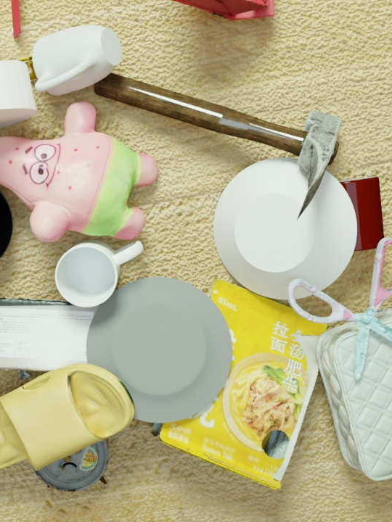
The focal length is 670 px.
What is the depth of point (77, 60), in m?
0.741
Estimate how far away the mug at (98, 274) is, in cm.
82.3
